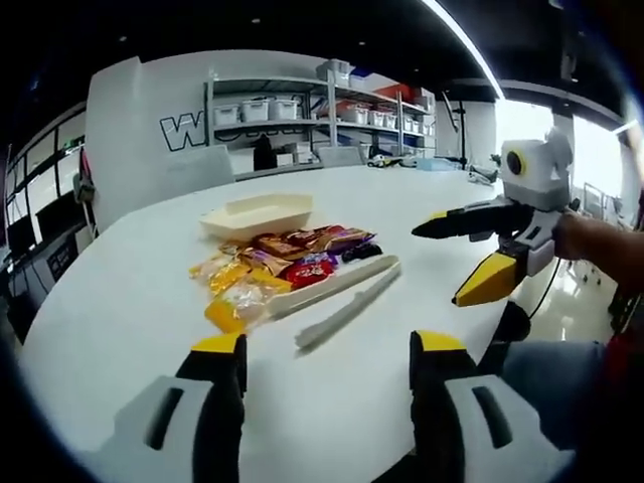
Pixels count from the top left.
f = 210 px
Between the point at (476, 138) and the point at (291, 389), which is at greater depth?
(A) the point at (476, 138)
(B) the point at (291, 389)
A
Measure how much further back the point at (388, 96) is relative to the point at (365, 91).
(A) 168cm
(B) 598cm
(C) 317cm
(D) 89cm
D
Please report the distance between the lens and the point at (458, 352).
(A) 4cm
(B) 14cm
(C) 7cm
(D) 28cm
C
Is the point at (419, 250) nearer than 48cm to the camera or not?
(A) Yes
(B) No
A
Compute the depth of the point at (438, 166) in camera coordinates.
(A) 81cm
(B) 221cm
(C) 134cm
C
